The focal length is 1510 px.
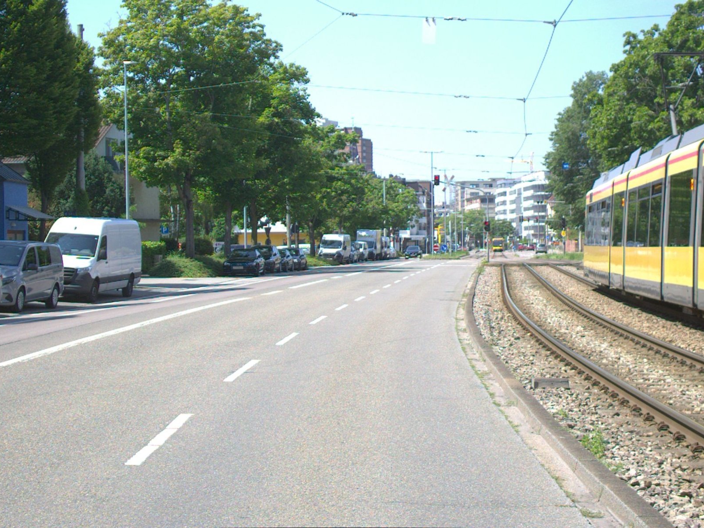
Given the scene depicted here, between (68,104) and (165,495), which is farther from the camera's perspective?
(68,104)

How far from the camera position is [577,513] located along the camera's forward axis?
858 centimetres

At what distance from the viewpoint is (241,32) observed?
76077 mm

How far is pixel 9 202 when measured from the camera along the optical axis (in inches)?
2207

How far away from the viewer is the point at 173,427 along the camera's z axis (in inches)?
482

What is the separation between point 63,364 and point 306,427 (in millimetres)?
6943

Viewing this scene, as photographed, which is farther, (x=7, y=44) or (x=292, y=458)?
(x=7, y=44)

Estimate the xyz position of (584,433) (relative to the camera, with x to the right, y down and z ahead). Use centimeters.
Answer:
(183, 132, 1188)

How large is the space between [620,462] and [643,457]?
1.89 ft

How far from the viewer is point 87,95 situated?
173 feet

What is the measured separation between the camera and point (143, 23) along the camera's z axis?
250ft

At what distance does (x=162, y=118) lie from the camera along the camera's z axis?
77361 mm

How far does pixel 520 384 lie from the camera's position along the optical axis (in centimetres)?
1554

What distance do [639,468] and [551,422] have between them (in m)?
2.31

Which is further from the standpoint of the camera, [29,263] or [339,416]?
[29,263]

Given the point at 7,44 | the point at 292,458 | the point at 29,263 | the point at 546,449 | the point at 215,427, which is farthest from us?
the point at 7,44

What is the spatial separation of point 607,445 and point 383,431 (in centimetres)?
234

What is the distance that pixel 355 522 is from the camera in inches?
320

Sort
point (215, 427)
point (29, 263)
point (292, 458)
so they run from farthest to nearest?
point (29, 263), point (215, 427), point (292, 458)

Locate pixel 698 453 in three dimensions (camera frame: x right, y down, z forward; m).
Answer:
(2.54, 1.38, 11.07)

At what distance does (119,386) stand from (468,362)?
16.7ft

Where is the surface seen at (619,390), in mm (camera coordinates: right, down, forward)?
(2712, 1279, 15309)

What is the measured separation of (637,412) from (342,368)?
17.1 ft
